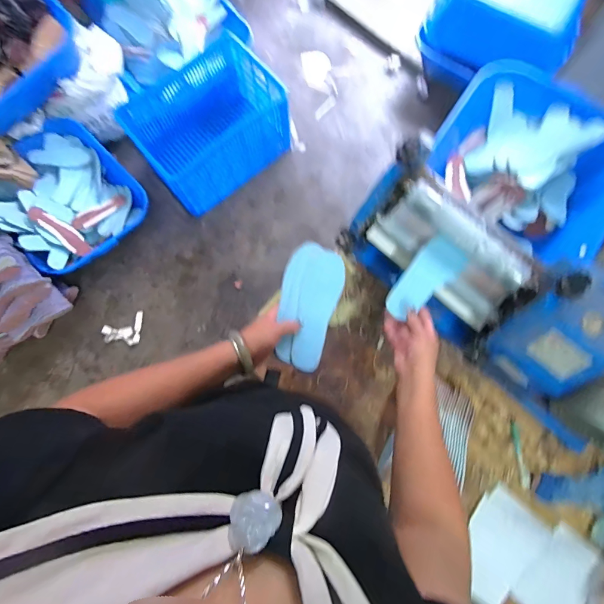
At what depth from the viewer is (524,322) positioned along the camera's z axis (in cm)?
60.8

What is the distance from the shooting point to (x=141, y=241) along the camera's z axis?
61.32 inches

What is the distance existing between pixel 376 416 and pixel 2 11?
1.844 m

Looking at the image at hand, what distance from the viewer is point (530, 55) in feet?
4.446

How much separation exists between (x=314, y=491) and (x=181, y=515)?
89 mm

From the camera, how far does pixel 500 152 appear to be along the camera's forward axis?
1.038 m

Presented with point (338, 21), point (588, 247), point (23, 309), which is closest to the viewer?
point (588, 247)

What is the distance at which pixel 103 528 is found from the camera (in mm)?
186

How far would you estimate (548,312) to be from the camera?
0.580 meters

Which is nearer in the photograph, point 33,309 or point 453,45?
point 33,309

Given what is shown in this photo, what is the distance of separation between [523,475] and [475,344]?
0.313 metres

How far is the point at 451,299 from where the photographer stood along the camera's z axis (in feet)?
2.479

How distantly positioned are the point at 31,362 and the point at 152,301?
52.8 cm

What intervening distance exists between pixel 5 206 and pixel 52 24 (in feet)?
2.285

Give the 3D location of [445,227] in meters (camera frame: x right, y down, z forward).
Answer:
(0.262, -0.136, 0.645)

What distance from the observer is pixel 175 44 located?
165.2 cm

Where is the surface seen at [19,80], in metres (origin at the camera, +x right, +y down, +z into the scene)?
(-1.007, -0.787, 1.294)

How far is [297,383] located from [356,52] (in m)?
1.775

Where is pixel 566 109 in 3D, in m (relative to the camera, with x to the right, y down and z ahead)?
(0.776, -0.564, 1.039)

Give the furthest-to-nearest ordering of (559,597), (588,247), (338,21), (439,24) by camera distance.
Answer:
1. (338,21)
2. (439,24)
3. (588,247)
4. (559,597)

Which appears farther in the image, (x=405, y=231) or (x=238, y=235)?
(x=238, y=235)

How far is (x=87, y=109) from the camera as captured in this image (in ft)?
5.012

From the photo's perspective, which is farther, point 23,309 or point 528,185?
point 23,309
